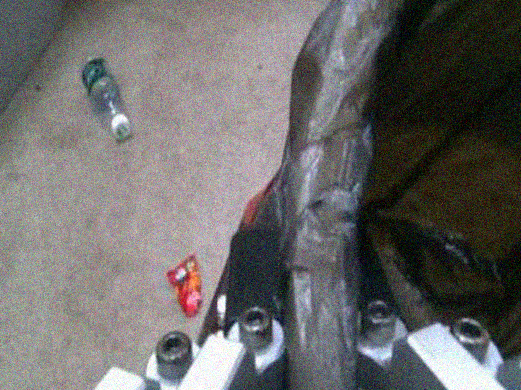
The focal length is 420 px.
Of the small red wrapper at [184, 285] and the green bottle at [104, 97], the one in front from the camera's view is the small red wrapper.
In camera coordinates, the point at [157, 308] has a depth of 56.9 cm.
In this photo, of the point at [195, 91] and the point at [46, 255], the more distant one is the point at [195, 91].
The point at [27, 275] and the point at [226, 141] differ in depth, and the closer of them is the point at [27, 275].
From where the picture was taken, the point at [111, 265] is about 60.5 cm away.
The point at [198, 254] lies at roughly 62.7 cm from the camera.
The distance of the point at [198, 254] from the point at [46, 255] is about 22.1 cm.
